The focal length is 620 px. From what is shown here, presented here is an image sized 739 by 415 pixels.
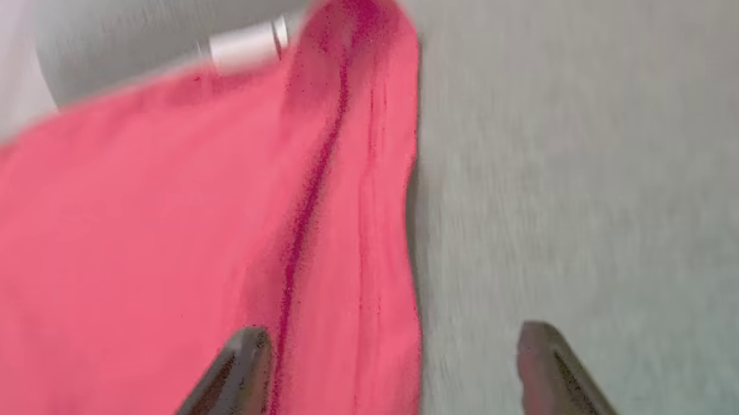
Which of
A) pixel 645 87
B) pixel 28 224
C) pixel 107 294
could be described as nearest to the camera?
pixel 645 87

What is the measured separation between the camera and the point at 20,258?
240 mm

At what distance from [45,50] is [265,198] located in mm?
358

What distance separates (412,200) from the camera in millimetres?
185

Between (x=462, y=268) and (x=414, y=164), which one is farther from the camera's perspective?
(x=414, y=164)

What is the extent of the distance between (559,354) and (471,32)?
15.8 centimetres

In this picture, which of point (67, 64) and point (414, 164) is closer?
point (414, 164)

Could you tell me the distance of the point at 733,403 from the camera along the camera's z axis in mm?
122

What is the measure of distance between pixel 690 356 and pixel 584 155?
64 millimetres

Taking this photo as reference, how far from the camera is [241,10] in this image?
0.420 metres

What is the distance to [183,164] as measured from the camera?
0.238m

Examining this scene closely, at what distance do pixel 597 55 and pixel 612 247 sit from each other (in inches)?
2.83

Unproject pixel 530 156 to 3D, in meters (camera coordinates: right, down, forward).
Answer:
(0.046, -0.014, 0.180)

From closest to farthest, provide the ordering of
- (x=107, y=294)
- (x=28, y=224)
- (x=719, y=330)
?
(x=719, y=330) → (x=107, y=294) → (x=28, y=224)

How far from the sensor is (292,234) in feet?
0.603

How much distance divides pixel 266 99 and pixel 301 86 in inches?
0.92

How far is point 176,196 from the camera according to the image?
227mm

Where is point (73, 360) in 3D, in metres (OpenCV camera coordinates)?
(-0.094, 0.049, 0.194)

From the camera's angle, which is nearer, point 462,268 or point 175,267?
point 462,268

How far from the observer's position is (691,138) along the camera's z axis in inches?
6.48

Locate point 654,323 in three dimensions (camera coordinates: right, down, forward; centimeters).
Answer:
(6.5, 2.6, 13.8)

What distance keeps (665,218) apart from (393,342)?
7.4 cm

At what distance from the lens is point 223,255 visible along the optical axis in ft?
0.641
